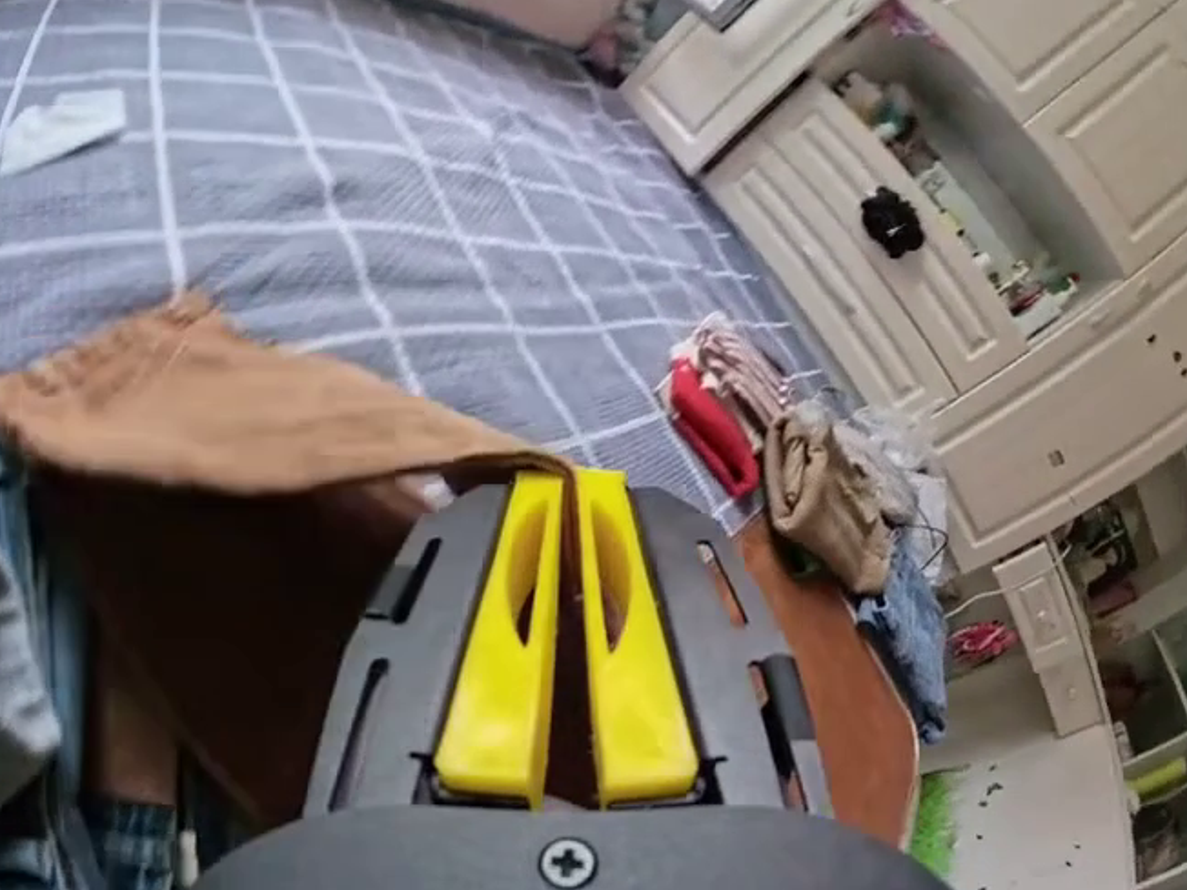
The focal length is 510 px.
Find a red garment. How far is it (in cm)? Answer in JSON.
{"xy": [712, 434], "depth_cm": 163.5}
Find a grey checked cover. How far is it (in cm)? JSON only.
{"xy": [452, 210], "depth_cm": 139.7}
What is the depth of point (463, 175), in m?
1.52
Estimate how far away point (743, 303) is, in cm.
271.4
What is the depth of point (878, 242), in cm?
263.1
